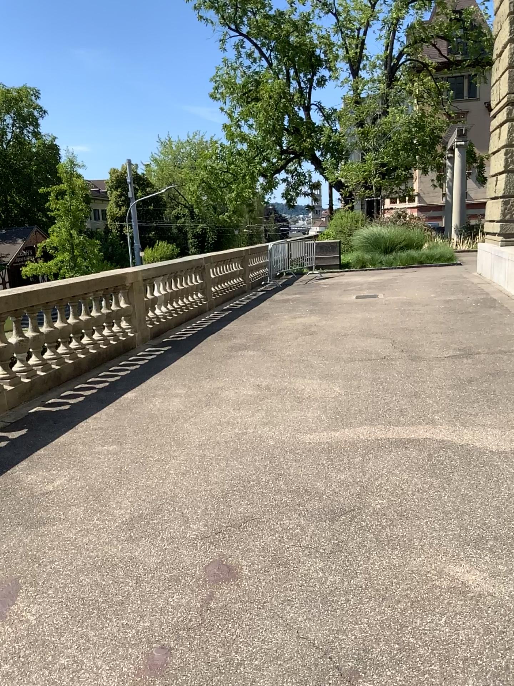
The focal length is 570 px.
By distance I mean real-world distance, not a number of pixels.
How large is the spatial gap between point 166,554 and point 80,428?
2347mm

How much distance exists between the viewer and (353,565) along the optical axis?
251cm

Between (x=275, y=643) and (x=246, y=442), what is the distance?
2.09 metres

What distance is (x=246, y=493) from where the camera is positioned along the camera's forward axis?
3.31 metres

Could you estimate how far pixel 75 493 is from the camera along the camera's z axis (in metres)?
3.50

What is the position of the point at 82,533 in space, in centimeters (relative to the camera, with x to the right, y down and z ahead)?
(-91, 104, 301)

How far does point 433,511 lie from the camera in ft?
9.48

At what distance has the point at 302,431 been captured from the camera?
164 inches

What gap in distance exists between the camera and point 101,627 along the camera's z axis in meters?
2.25

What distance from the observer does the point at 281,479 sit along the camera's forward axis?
344 cm

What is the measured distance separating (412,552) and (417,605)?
372 millimetres

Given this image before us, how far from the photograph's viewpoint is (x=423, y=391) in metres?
4.67

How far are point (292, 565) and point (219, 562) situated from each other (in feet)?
1.10

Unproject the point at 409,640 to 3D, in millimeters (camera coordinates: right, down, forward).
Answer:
(549, 1087, 2033)

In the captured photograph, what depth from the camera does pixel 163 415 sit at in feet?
16.1

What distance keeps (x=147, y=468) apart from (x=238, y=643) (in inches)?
73.6

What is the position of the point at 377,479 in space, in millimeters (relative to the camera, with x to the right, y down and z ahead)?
(706, 837, 3309)
